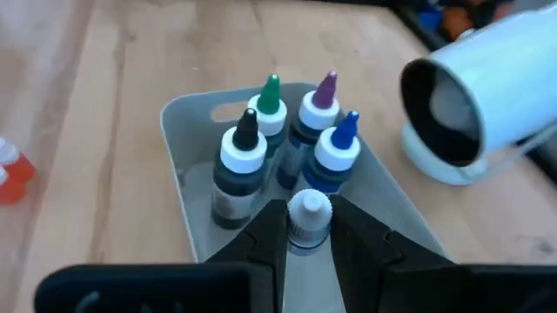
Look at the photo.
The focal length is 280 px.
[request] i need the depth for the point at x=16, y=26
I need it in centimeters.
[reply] Roughly 33.6 cm.
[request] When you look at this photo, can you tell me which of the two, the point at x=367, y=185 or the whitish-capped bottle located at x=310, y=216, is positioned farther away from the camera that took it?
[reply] The point at x=367, y=185, it's more distant.
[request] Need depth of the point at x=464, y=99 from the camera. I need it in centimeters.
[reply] Estimated at 24.1 cm.
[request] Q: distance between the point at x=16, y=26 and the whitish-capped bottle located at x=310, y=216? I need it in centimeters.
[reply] I'd say 44.4 cm.
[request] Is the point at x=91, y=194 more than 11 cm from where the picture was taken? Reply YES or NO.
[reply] YES
